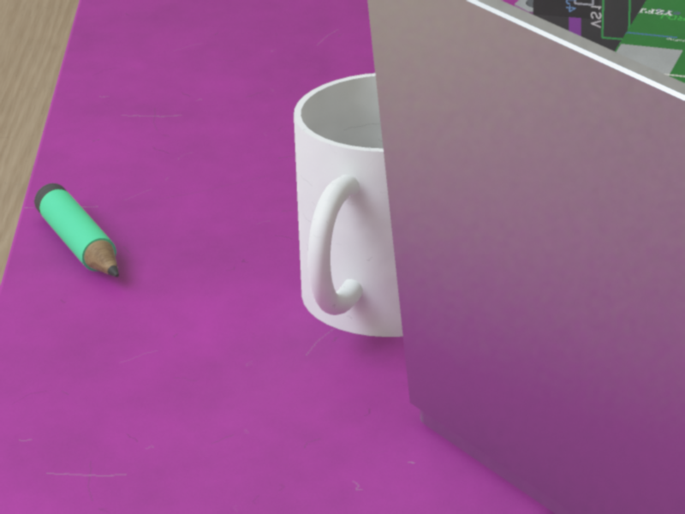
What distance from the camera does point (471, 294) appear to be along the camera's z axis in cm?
92.4

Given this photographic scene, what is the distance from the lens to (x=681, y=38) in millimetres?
1179

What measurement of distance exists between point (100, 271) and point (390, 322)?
0.149 m

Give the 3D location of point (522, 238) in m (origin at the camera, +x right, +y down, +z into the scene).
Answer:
(0.067, -0.007, 0.878)

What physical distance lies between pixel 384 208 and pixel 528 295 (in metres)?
0.161

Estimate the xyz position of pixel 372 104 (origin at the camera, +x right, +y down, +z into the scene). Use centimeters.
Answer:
(1.4, -7.2, 110.3)

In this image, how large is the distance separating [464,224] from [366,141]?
21.0cm

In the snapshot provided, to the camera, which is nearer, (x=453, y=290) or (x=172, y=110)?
(x=453, y=290)

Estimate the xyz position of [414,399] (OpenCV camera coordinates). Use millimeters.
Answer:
(31, 60, 995)

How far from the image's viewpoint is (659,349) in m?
0.831

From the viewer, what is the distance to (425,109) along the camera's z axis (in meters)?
0.899

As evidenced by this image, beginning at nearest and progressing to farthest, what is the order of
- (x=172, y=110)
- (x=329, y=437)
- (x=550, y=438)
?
1. (x=550, y=438)
2. (x=329, y=437)
3. (x=172, y=110)

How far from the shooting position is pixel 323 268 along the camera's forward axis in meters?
1.018

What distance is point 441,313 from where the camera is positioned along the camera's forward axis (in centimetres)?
94.9

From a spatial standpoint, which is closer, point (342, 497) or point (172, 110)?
point (342, 497)

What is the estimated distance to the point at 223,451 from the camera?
0.987m

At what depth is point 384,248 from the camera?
1.046 metres

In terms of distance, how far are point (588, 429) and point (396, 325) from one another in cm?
19.0

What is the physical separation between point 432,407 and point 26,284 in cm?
23.8

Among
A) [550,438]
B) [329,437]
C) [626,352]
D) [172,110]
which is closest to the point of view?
[626,352]

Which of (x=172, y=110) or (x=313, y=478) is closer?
(x=313, y=478)

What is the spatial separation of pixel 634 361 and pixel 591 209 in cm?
5.8

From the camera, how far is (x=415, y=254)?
94.8 centimetres
